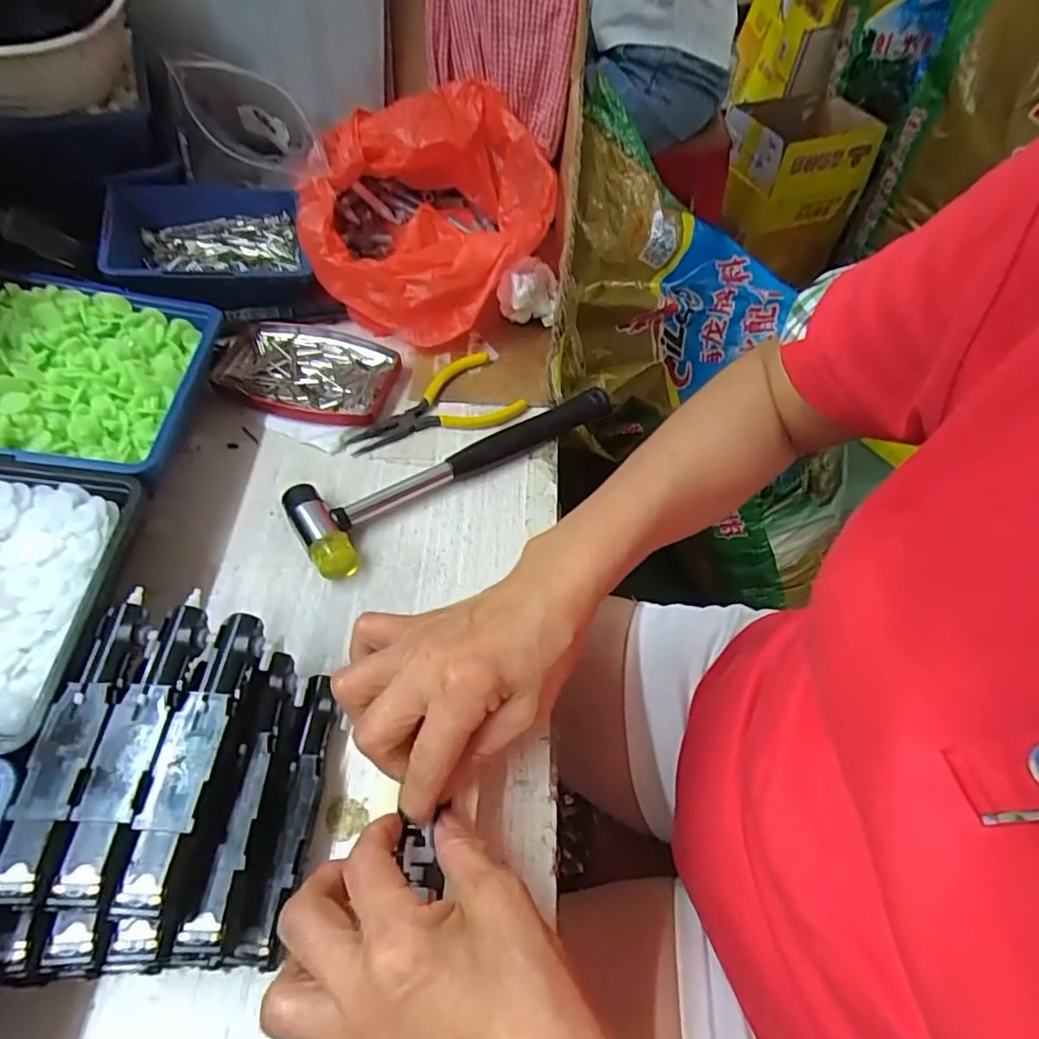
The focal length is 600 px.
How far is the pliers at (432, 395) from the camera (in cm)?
43.2
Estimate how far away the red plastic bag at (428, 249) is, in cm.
47.8
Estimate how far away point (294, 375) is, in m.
0.437
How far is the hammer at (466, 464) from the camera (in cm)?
39.9
